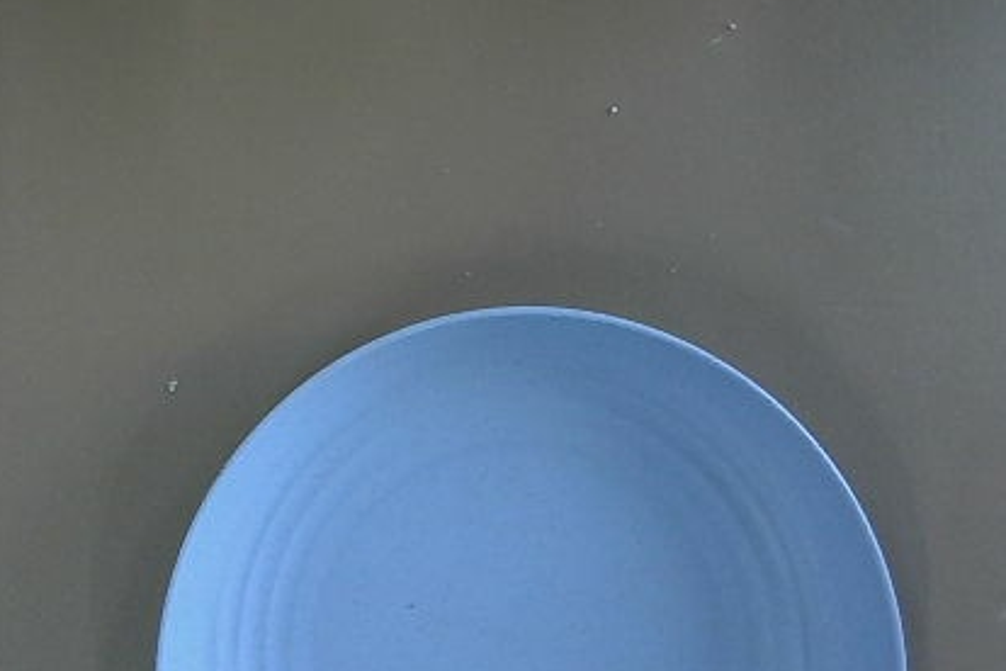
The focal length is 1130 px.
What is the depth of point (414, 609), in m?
0.37
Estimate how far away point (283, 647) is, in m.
0.36
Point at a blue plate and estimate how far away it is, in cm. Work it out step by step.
Location: (535, 553)
Edges: (190, 532), (873, 532)
Size in the image = 873 - 190 = 683 px
Physical size ~ 20.9 cm
Distance from the camera = focal length * physical size / size in the image = 1130 * 20.9 / 683 = 34.6 cm
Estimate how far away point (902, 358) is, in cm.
37.3
